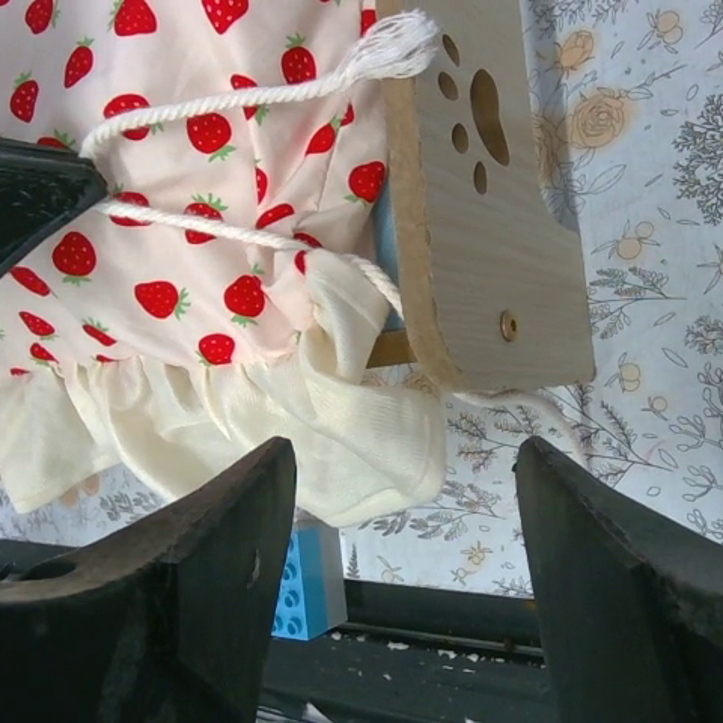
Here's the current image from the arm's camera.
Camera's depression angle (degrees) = 52
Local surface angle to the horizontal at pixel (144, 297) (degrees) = 30
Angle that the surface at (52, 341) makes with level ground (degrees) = 53
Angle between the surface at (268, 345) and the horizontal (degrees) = 9
